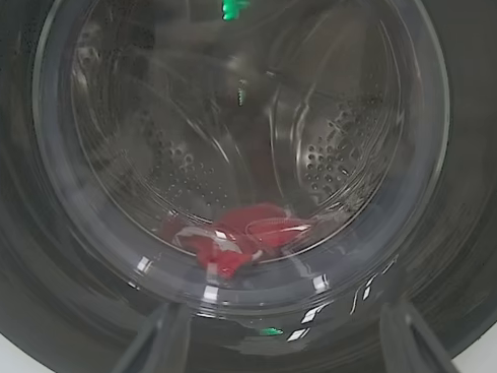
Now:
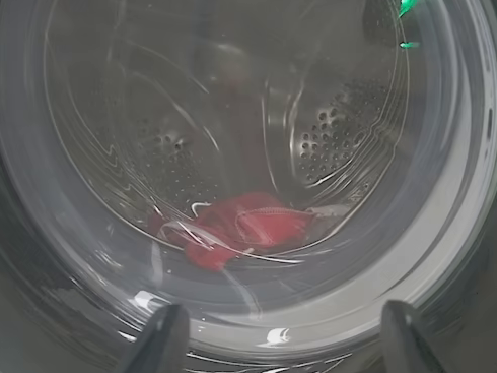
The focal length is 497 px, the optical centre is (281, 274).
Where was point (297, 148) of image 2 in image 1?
[303, 159]
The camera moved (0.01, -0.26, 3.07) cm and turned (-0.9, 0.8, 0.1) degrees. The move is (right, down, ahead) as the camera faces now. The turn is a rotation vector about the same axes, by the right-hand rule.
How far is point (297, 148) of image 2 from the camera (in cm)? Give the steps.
Match in image 1: (303, 159)
Lens distortion: small
With the camera's turn undone = (303, 159) rotated by (0.9, -0.8, -0.1) degrees = (296, 151)
Disparity in y = 151 − 148 = 3 px, too small to triangulate
Depth ≈ 41.7 cm
